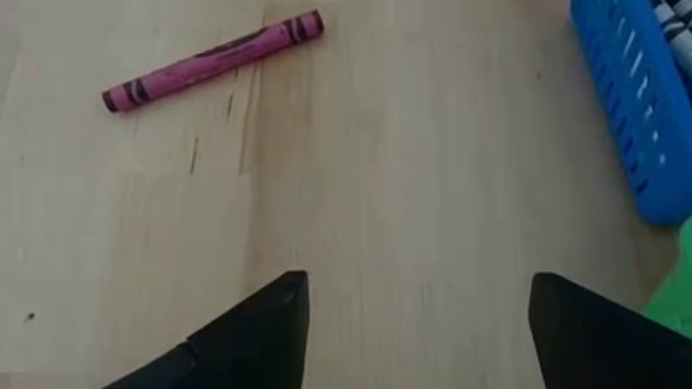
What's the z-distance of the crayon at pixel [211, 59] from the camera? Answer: Approximately 204 millimeters.
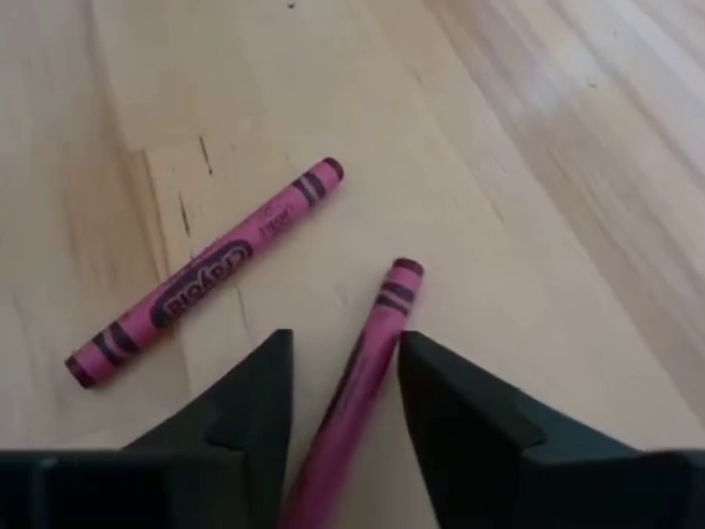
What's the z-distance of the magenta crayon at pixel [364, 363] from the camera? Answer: Approximately 102 millimeters.
